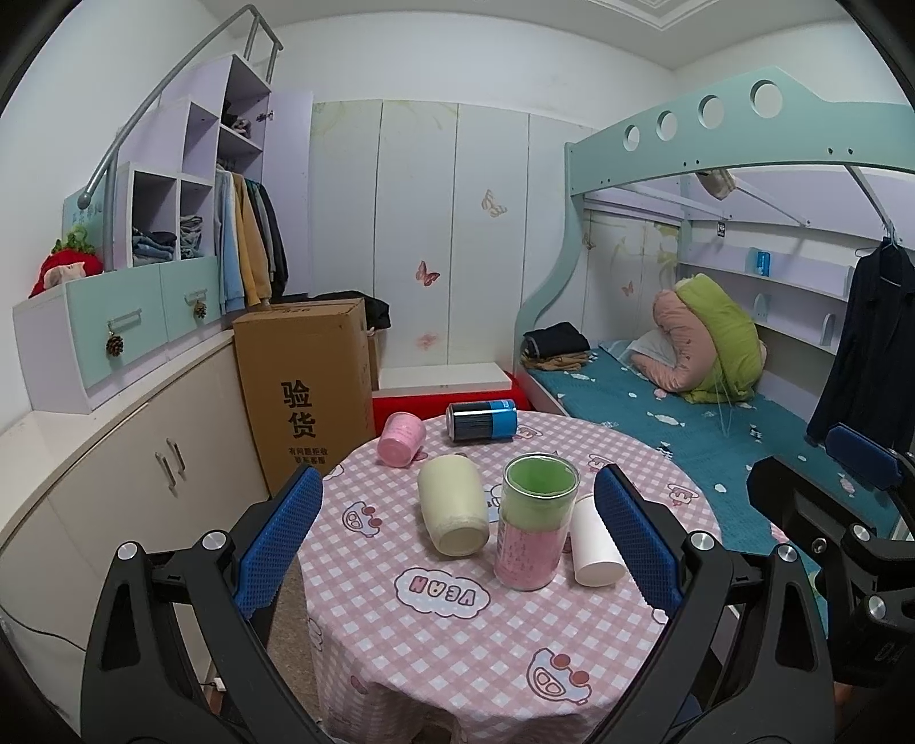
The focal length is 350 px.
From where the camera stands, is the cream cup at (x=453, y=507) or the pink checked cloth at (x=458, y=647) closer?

the pink checked cloth

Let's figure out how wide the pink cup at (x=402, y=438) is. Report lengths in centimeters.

6 cm

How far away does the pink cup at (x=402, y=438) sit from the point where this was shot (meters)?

0.51 m

